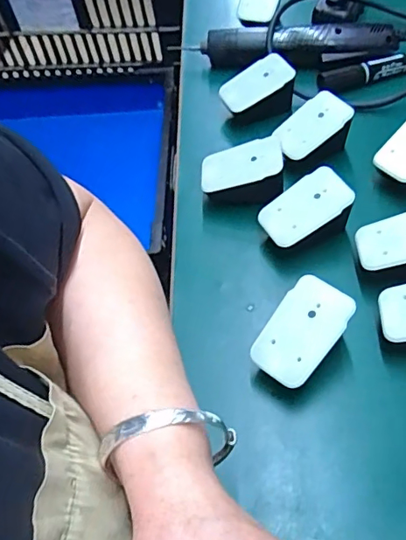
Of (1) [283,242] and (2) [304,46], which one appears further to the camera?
(2) [304,46]

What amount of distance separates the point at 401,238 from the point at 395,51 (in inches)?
10.51

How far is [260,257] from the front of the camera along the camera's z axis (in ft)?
1.278

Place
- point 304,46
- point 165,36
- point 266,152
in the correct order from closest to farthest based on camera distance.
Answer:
point 266,152, point 304,46, point 165,36

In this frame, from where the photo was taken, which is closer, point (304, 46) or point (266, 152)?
point (266, 152)

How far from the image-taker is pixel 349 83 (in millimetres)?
499

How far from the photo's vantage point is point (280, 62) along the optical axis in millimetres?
477

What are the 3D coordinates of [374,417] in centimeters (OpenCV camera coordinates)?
(11.3, 9.7, 30.4)

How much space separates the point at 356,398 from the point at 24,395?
203 mm

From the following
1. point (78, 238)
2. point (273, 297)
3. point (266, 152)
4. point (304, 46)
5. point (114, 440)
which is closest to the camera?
point (114, 440)

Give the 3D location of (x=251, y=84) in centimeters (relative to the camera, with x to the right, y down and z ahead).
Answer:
(5.0, -17.4, 48.6)

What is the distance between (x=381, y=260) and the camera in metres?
0.341

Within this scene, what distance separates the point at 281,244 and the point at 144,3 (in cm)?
66.3

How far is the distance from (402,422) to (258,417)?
0.094m

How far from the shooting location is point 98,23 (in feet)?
2.970

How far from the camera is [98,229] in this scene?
1.020ft

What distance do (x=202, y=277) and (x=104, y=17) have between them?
0.670m

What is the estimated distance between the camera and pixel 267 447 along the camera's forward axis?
11.76 inches

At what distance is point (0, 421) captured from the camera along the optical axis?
202mm

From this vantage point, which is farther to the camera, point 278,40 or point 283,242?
point 278,40

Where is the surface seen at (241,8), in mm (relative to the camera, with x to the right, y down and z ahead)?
(49, -289, 579)

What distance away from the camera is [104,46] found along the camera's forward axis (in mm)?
938

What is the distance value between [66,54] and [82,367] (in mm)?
840
